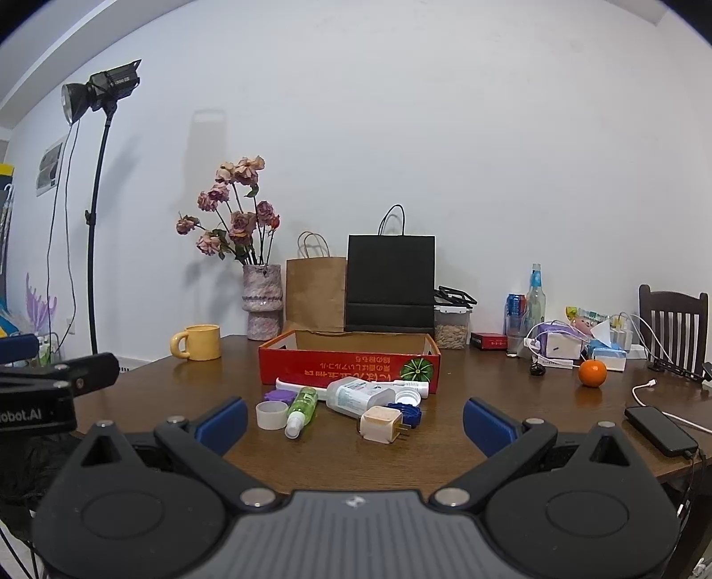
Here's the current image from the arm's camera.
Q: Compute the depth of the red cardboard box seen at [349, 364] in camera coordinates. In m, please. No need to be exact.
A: 0.58 m
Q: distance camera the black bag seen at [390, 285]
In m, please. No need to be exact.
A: 0.94 m
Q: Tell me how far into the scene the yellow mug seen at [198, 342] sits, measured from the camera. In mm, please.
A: 747 mm
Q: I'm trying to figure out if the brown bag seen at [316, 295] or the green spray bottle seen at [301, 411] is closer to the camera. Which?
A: the green spray bottle
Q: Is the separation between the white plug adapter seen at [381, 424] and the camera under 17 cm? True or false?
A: false
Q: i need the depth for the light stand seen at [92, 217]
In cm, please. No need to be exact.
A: 82 cm
